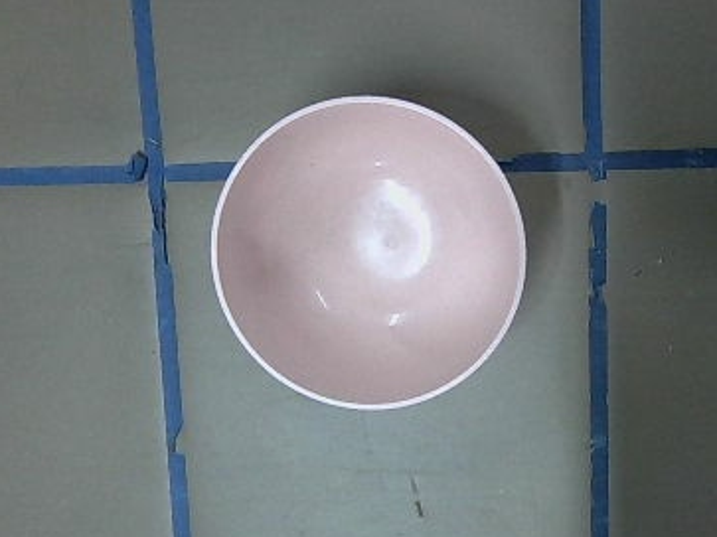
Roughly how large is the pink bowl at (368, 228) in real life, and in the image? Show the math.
Actual size ~ 14.6 cm
Edges: (212, 252), (524, 252)
Size in pixels = 524 - 212 = 312 px
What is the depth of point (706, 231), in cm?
49.0
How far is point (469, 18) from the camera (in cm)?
47.9
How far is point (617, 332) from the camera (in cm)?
50.0
